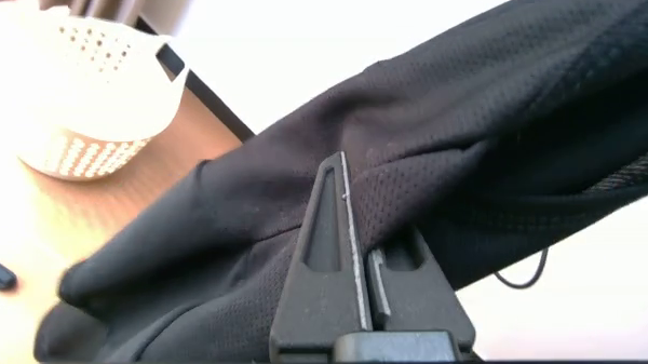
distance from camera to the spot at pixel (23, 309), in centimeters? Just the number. 83.2
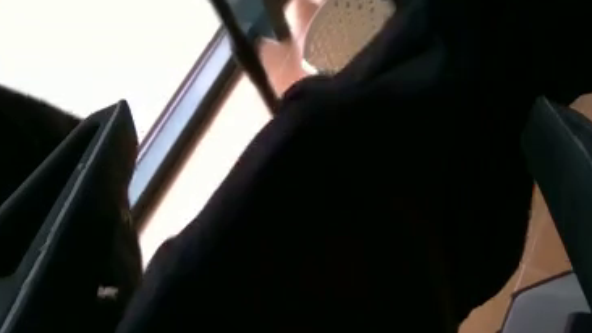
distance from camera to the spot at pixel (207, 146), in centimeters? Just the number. 156.4
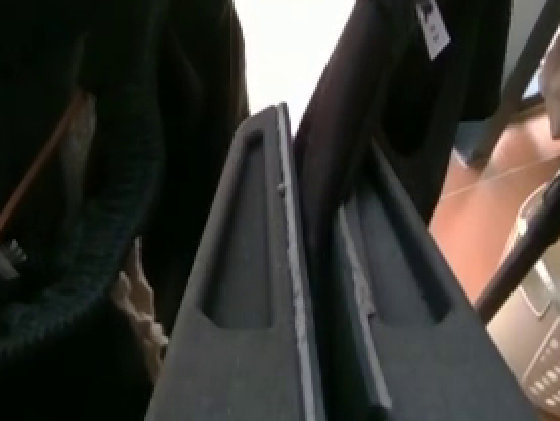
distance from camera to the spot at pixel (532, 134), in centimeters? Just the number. 158.0
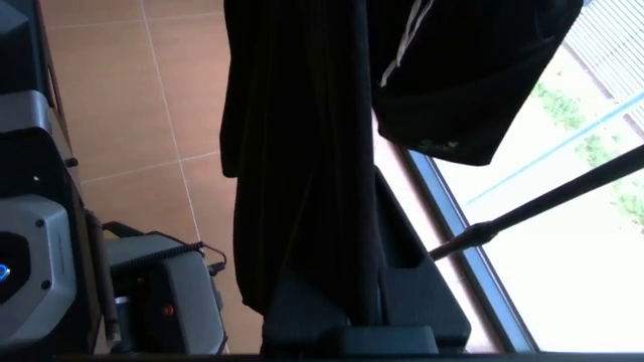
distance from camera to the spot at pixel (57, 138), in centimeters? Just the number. 35.6
